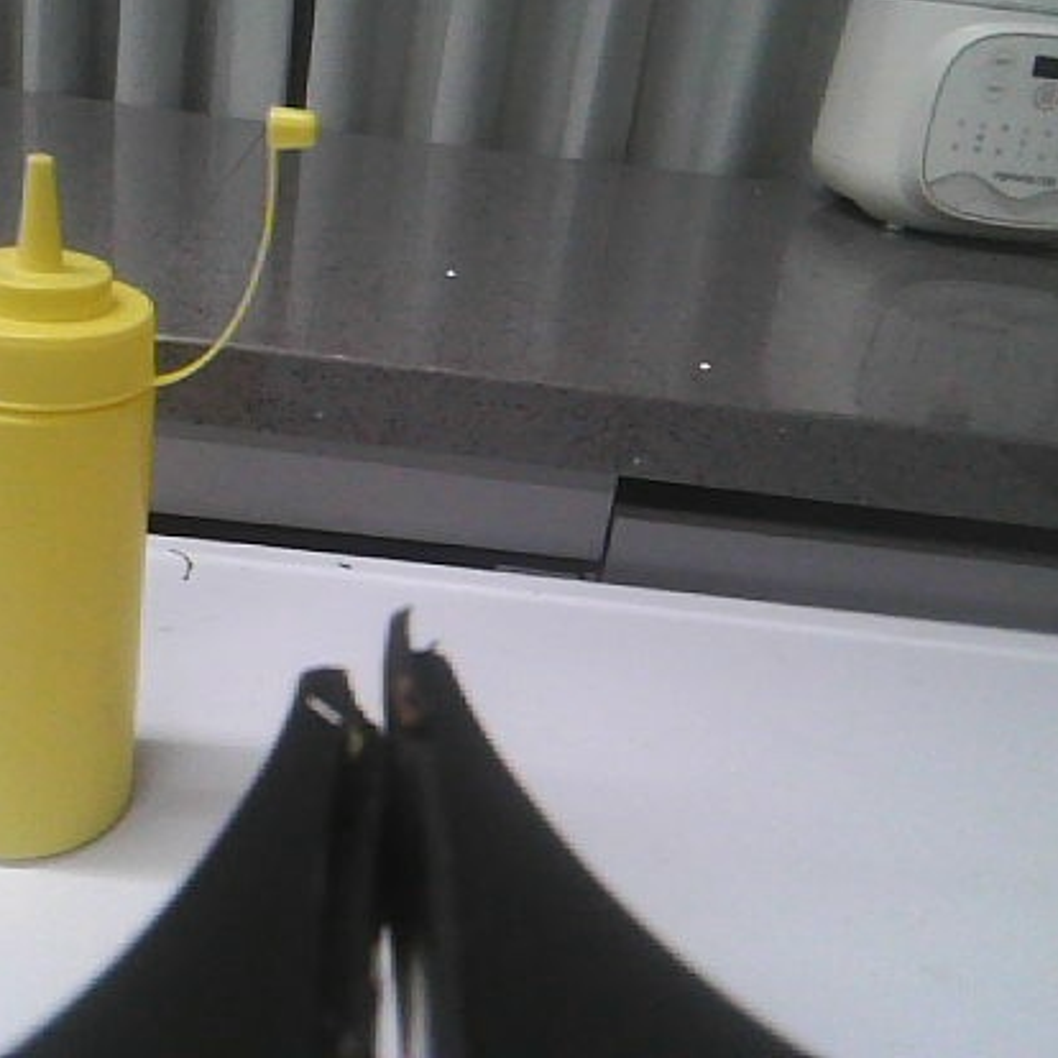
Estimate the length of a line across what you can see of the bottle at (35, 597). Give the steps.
Physical size ≈ 19.9 cm
Opposite edges: (35, 154), (35, 857)
Size in the image = 857 − 154 = 703 px
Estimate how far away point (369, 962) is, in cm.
8.1
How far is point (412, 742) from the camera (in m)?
0.095
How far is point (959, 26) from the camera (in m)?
0.832
